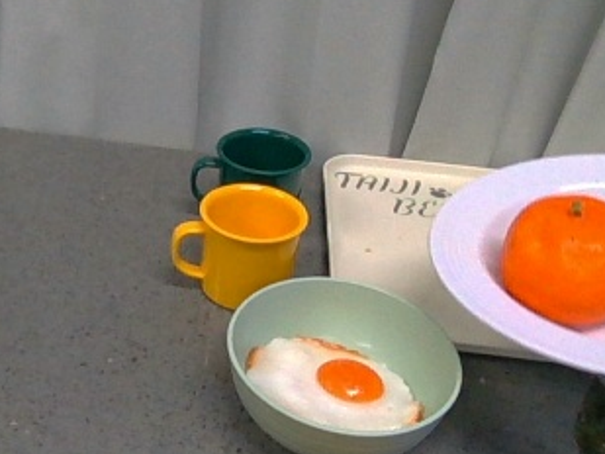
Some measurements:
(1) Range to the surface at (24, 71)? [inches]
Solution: 28.7
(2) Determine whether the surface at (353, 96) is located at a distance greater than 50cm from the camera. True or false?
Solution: True.
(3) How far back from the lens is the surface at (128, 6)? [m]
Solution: 0.688
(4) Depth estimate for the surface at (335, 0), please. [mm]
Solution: 684
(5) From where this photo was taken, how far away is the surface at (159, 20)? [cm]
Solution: 69.5
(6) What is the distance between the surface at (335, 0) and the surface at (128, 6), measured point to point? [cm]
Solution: 18.1
